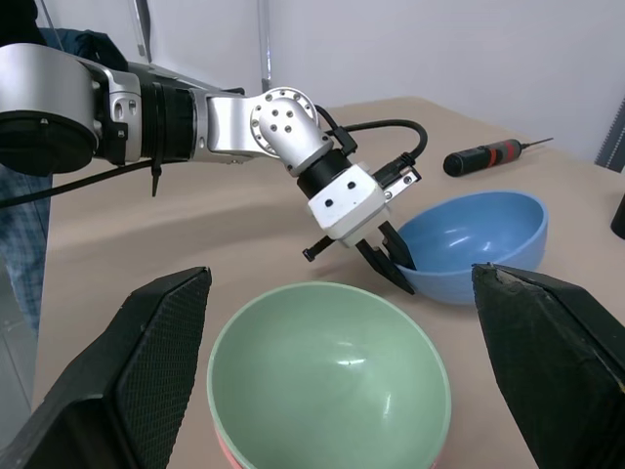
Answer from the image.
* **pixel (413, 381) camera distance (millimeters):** 238
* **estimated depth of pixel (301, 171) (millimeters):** 314
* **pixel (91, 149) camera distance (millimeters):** 266
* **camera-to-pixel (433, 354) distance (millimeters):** 231
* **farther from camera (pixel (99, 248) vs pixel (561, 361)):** pixel (99, 248)
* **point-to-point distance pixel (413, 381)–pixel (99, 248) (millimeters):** 346
